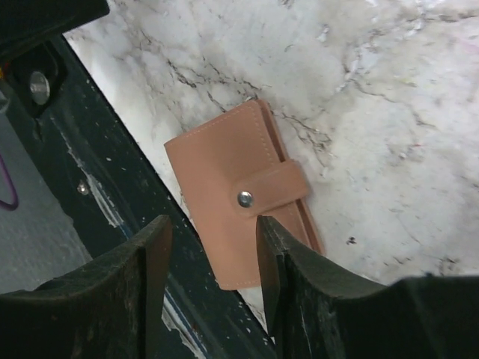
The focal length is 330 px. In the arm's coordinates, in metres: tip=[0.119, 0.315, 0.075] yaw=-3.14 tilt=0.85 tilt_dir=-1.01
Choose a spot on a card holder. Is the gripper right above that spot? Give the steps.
Card holder: pixel (243, 182)
Going straight down, the gripper lands at: (254, 202)
Error right in the picture ≈ -0.008 m
Error up in the picture ≈ 0.010 m
Picture right, in the arm's axes = (cos(yaw), sin(yaw)) = (cos(-3.14), sin(-3.14)) = (-1.000, -0.002)
Picture up, in the arm's axes = (-sin(yaw), cos(yaw)) = (0.002, -1.000)
Move = error right * picture right + error up * picture up = -0.008 * (-1.000, -0.002) + 0.010 * (0.002, -1.000) = (0.008, -0.010) m
Target = tip + move = (0.119, 0.315) + (0.008, -0.010) = (0.127, 0.305) m
Distance to move = sqrt(0.008^2 + (-0.010)^2) = 0.013 m
Lined up (within 0.02 m)? 0.013 < 0.02, so yes
